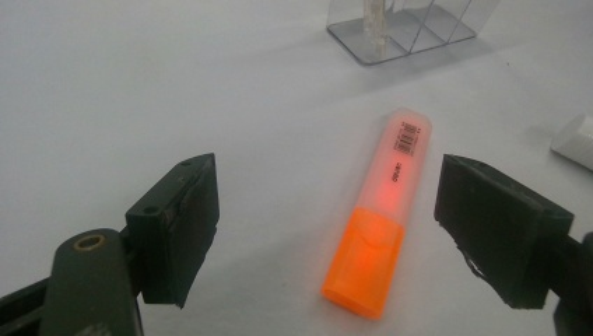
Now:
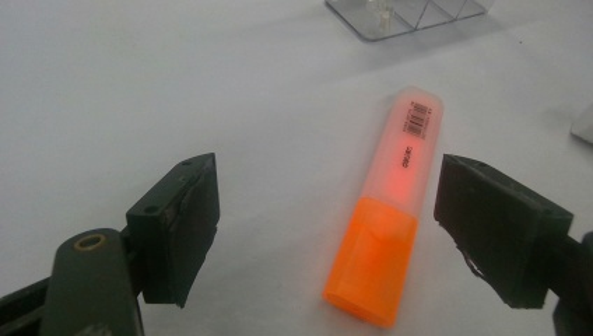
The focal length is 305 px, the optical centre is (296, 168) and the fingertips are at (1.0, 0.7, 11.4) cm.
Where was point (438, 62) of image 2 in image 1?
[429, 83]
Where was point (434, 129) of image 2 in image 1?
[422, 147]
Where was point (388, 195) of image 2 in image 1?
[378, 206]
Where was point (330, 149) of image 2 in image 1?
[329, 164]
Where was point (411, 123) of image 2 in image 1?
[401, 142]
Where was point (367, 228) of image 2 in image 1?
[360, 234]
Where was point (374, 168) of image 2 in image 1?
[367, 182]
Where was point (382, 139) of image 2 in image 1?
[375, 156]
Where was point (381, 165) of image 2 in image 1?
[373, 180]
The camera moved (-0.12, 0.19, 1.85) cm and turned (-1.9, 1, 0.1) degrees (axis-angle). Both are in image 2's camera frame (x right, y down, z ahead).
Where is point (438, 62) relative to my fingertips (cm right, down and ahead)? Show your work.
Same point in image 1: (429, 83)
Lens distortion: small
Corrected for the turn = (429, 83) rotated by (1.9, -1, -0.1) degrees = (424, 72)
Disparity in x = 424 - 438 = -14 px
Pixels from centre = 424 - 296 = 128 px
Depth = (focal length * move right - pixels from centre * move ahead) / disparity = (305 * (-0.12) - 128 * 1.85) / (-14) = (-36.6 - 236.8) / (-14) = -273.4 / (-14) = 19.5 cm
Right of the camera = (x - centre x) * depth / focal length = (438 - 296) * 19.5 / 305 = 9.1 cm
Down from the camera = (y - centre y) * depth / focal length = (62 - 168) * 19.5 / 305 = -6.8 cm
Offset = (right, down, depth) - fingertips = (9.1, -6.8, 19.5) - (1.0, 0.7, 11.4) = (8.1, -7.5, 8.1) cm
Is that point where the fingertips would close? no
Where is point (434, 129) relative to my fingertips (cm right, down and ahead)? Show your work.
Same point in image 1: (422, 147)
Lens distortion: small
Corrected for the turn = (422, 147) rotated by (1.9, -1, -0.1) degrees = (416, 137)
Disparity in x = 416 - 434 = -18 px
Pixels from centre = 416 - 296 = 120 px
Depth = (focal length * move right - pixels from centre * move ahead) / disparity = (305 * (-0.12) - 120 * 1.85) / (-18) = (-36.6 - 222) / (-18) = -258.6 / (-18) = 14.4 cm
Right of the camera = (x - centre x) * depth / focal length = (434 - 296) * 14.4 / 305 = 6.5 cm
Down from the camera = (y - centre y) * depth / focal length = (129 - 168) * 14.4 / 305 = -1.8 cm
Offset = (right, down, depth) - fingertips = (6.5, -1.8, 14.4) - (1.0, 0.7, 11.4) = (5.5, -2.5, 3.0) cm
Is that point where the fingertips would close? no
